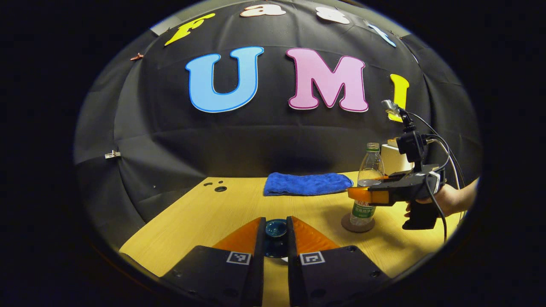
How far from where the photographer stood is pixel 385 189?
0.164m

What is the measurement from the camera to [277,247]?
95 millimetres

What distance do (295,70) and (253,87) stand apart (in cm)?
17.9

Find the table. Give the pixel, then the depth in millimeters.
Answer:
(204, 213), 351 millimeters

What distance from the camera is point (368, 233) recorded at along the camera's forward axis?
0.209 metres

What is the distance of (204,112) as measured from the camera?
1.585 ft

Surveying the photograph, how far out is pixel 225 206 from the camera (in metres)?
0.406

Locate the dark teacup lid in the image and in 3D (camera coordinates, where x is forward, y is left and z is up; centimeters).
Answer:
[276, 229], at (11.4, -0.3, -8.2)

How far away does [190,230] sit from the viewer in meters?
0.257

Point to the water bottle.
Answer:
(369, 170)

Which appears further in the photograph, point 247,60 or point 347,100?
point 347,100

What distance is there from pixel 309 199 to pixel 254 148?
31.5 centimetres

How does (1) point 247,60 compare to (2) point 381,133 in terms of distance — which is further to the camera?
(2) point 381,133

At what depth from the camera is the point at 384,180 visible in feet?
0.687

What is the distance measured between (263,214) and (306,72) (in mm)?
584

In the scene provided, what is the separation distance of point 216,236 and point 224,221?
7.0cm

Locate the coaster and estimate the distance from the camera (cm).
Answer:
(346, 224), 26.3 cm

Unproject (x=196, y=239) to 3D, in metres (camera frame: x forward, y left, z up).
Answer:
(0.227, 0.185, -0.230)

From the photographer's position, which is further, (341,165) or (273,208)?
(341,165)

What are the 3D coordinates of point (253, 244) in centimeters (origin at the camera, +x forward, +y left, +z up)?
(8.2, 1.5, -7.7)

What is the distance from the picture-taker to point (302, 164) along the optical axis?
59.2 cm
